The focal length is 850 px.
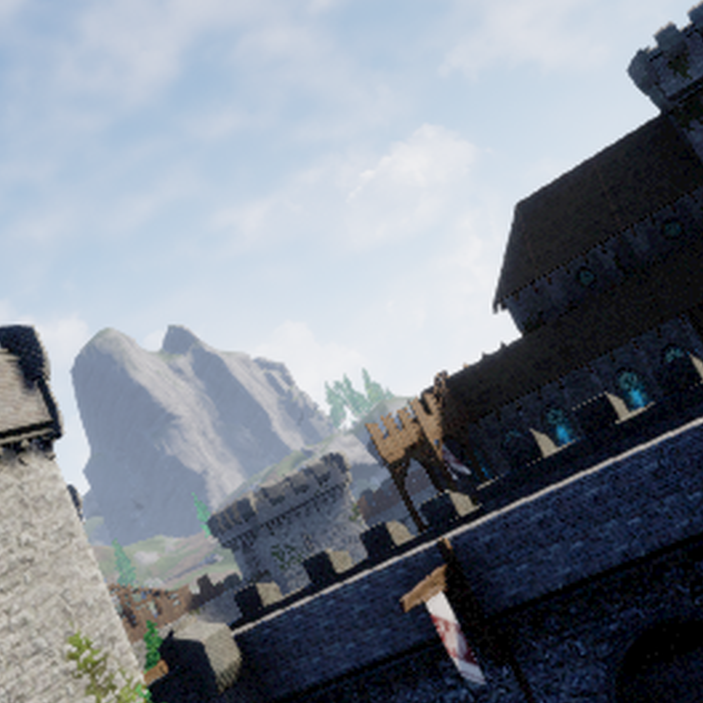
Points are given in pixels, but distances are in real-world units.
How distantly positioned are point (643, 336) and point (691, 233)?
6.97 meters

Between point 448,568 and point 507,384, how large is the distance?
26.9 metres

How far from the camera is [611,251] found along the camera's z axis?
50.5 m

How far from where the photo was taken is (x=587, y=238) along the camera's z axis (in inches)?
2017

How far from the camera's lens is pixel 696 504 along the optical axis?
22964 mm

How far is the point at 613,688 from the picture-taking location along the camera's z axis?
25075 mm

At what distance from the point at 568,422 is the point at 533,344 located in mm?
5111

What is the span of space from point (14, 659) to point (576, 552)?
54.4 feet

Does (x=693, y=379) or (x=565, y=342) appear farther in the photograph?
(x=565, y=342)

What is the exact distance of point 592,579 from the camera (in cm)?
2475

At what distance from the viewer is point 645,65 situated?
47.3 meters

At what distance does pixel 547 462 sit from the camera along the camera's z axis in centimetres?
2876

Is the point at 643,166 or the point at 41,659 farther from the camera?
the point at 643,166

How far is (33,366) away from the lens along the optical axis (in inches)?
1206

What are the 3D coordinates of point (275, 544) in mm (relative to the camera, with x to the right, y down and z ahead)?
(-6436, 17051, 80150)

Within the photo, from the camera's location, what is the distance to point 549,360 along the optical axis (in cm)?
5063

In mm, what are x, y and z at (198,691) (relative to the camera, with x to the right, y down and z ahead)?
(-4863, 10999, 29801)

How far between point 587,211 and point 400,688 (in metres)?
33.1

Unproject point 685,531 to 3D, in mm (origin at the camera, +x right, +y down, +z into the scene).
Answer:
(9228, 4807, 23213)

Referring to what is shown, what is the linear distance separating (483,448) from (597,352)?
382 inches
